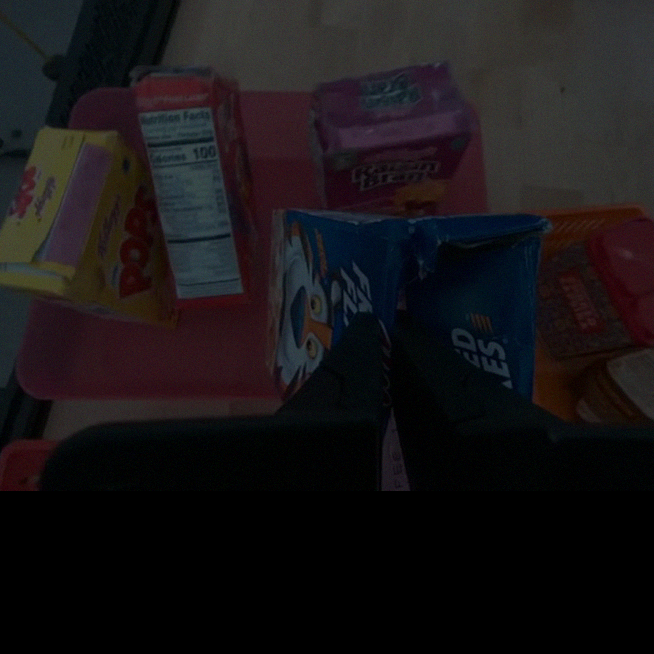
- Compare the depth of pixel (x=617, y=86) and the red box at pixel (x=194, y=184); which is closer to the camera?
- The red box at pixel (x=194, y=184) is closer.
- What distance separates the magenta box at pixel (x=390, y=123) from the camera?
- Around 0.207 meters.
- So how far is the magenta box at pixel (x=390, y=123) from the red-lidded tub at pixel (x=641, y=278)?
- The distance is about 0.153 meters.
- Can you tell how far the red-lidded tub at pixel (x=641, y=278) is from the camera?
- Roughly 0.220 meters from the viewpoint.
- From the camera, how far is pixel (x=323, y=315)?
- That's 0.125 meters.
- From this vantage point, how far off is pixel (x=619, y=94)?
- It's about 0.356 meters away.
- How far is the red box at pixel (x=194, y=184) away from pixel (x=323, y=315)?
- It comes to 0.125 meters.
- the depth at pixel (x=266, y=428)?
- 0.036 meters.
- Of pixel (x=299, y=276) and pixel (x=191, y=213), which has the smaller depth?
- The nearer one is pixel (x=299, y=276).
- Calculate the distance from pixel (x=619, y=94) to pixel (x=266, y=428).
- Estimated: 0.429 meters.
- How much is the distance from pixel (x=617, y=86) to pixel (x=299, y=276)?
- Estimated: 0.361 meters.
